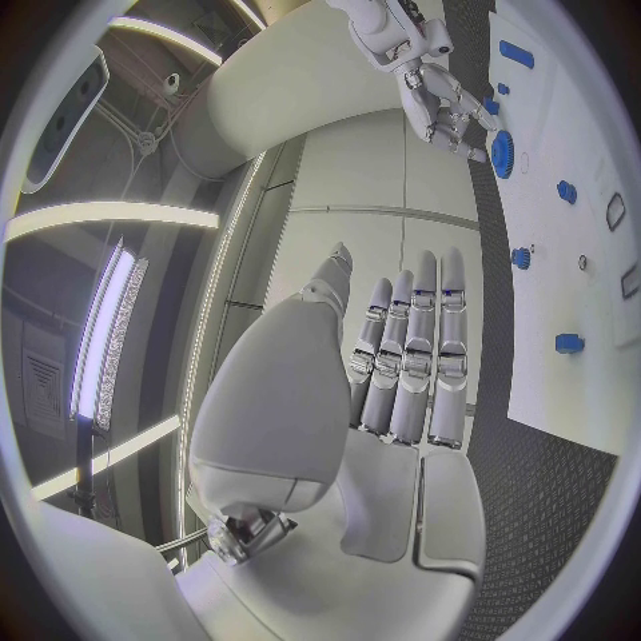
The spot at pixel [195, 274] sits 143 centimetres from the camera.
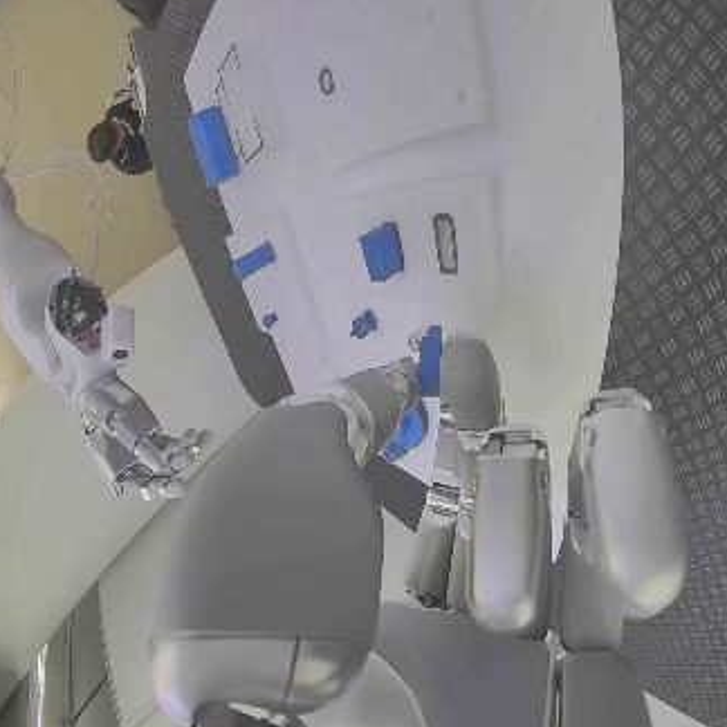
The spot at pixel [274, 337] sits 38 centimetres from the camera.
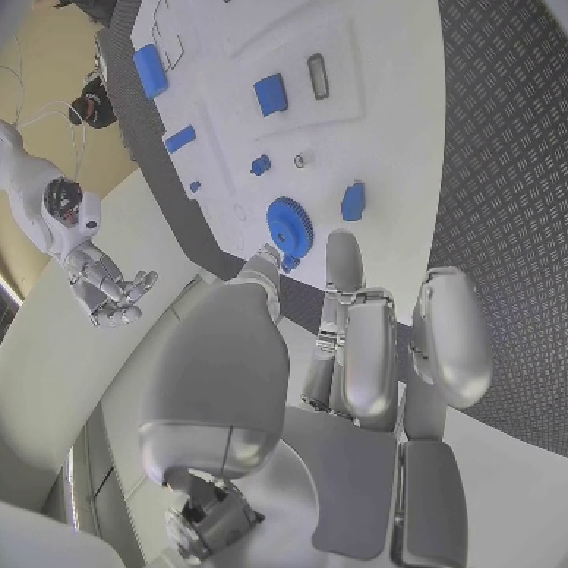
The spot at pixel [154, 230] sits 127 centimetres from the camera.
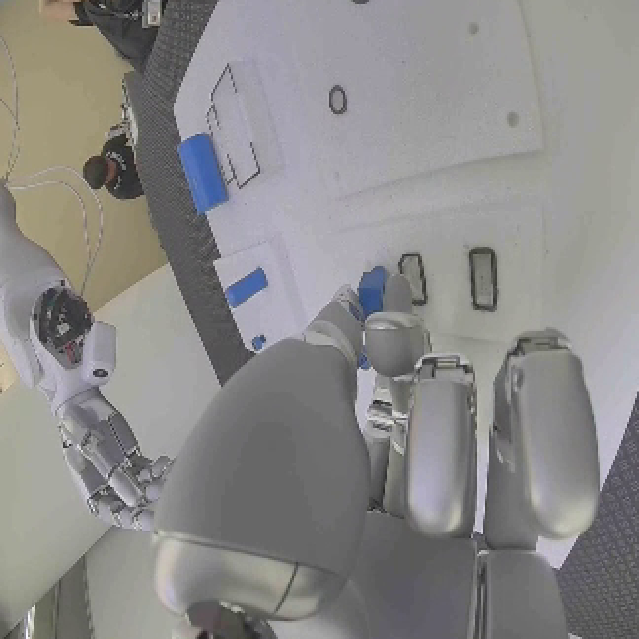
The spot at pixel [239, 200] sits 24 centimetres from the camera.
